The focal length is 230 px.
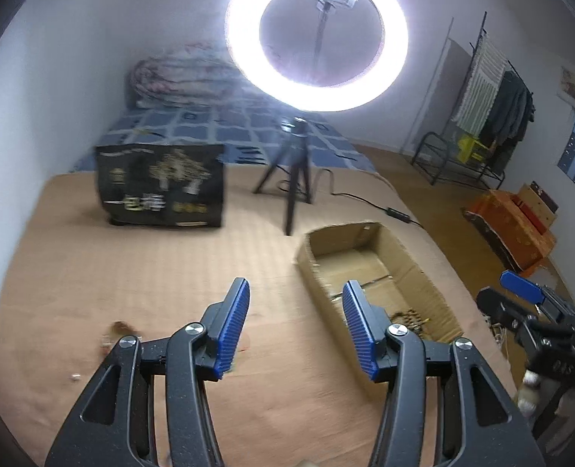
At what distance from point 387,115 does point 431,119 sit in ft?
1.815

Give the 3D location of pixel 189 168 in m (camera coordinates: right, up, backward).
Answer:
(-0.150, 0.098, -0.324)

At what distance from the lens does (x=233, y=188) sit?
48.8 centimetres

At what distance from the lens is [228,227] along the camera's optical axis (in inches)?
15.95

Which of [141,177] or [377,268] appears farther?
[377,268]

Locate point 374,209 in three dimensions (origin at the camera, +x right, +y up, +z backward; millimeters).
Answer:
(216, 58, -548)

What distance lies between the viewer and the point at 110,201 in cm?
31.3

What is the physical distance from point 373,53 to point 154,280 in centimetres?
46.4

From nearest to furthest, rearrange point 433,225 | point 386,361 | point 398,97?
point 386,361
point 433,225
point 398,97

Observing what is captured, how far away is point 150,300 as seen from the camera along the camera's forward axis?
273mm

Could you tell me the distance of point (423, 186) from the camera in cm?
155.2

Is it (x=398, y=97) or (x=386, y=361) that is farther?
(x=398, y=97)

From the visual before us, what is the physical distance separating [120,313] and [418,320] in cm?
44.7

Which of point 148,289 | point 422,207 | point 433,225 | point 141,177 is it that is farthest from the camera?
point 422,207

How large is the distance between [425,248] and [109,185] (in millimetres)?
655

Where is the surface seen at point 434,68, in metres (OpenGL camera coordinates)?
(1.285, 1.449, -1.359)

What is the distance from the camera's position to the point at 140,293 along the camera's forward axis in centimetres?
27.6

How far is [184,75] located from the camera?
77.6 centimetres

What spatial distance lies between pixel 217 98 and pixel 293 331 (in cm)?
103.0

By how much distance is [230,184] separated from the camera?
497 millimetres

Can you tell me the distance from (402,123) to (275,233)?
1.980 metres

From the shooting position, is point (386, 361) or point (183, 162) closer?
point (386, 361)

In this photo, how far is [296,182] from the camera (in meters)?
0.399
